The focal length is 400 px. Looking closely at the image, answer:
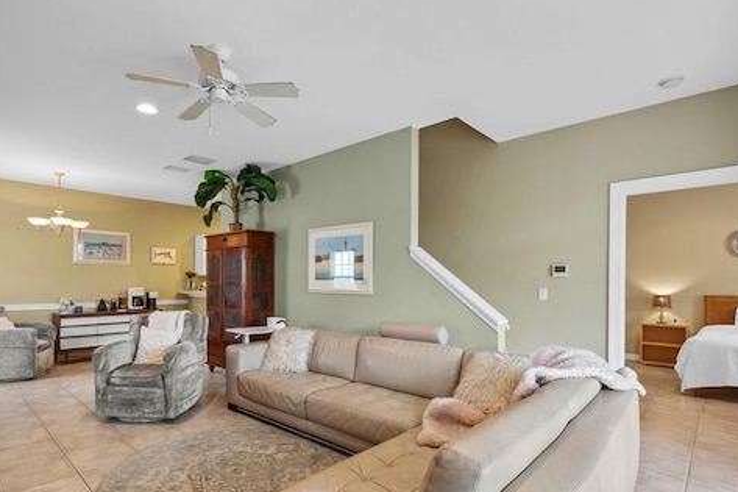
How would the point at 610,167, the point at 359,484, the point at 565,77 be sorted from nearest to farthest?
the point at 359,484, the point at 565,77, the point at 610,167

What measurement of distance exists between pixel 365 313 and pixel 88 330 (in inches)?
179

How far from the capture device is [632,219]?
6.99 metres

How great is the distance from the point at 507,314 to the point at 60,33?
425 cm

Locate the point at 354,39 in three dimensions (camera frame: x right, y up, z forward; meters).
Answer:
(-0.10, 1.20, 2.48)

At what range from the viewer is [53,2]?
199 cm

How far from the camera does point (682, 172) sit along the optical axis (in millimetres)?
3468

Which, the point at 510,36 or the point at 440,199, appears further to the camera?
the point at 440,199

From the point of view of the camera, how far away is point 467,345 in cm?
344

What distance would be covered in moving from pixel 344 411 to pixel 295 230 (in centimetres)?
259

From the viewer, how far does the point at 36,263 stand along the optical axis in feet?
18.1

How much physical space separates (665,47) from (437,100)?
1377 mm

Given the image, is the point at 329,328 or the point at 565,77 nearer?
the point at 565,77

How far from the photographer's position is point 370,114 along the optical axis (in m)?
3.61

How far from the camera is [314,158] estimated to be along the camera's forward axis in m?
4.71

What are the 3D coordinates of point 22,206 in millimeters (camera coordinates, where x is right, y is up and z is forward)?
(-5138, 579, 5453)

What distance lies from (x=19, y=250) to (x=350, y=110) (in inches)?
215

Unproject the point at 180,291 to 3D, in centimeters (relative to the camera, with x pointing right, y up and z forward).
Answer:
(-360, -87, 723)

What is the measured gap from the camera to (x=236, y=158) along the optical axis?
4.70 m

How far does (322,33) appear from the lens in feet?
7.88

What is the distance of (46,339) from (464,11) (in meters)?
6.16

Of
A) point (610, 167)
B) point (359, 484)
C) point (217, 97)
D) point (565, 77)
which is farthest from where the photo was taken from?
point (610, 167)

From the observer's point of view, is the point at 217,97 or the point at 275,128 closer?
the point at 217,97
